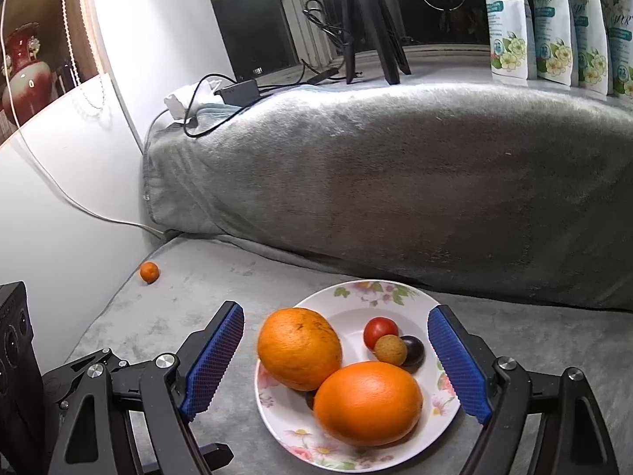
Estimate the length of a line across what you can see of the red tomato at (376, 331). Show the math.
Physical span ≈ 3.1 cm
Endpoints: (363, 339), (394, 322)
Apparent span = sqrt((394 - 363)^2 + (339 - 322)^2) = 35 px
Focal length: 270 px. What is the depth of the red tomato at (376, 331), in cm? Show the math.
Depth = focal length * physical span / apparent span = 270 * 3.1 / 35 = 23.9 cm
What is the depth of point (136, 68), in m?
0.359
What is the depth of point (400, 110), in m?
0.181
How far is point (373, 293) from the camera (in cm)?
25.7
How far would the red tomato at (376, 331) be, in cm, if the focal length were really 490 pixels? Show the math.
Depth = focal length * physical span / apparent span = 490 * 3.1 / 35 = 43.4 cm
